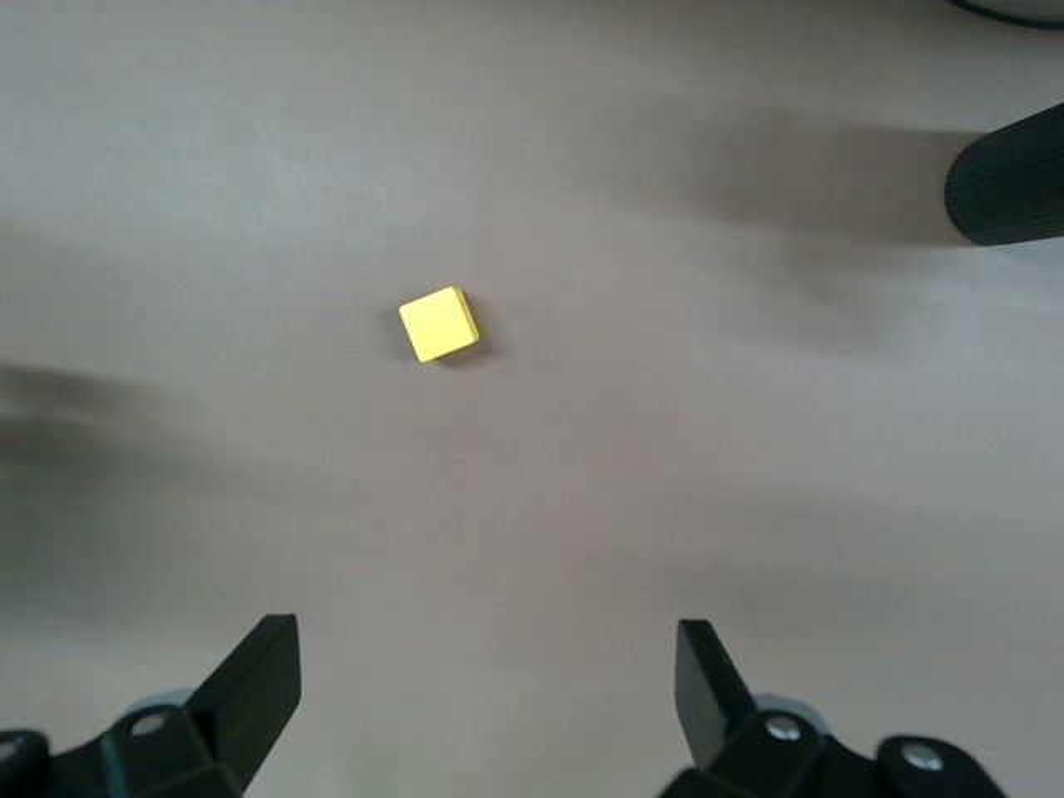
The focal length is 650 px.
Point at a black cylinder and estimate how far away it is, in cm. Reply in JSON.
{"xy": [1006, 178], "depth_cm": 46.0}
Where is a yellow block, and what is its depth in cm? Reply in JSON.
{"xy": [438, 320], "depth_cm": 52.8}
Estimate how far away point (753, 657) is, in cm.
61.6
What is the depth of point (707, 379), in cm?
57.9
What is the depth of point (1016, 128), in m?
0.46
